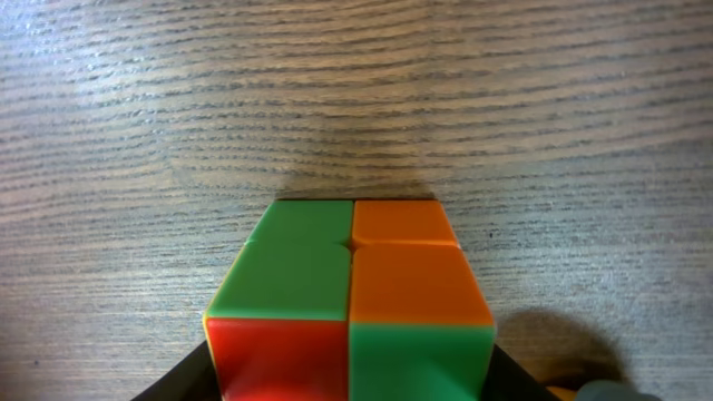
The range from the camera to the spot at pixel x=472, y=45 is 8.9 cm.
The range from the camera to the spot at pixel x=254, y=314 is 6.4 cm.
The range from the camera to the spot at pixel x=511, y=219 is 10.7 cm.
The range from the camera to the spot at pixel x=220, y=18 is 9.0 cm.
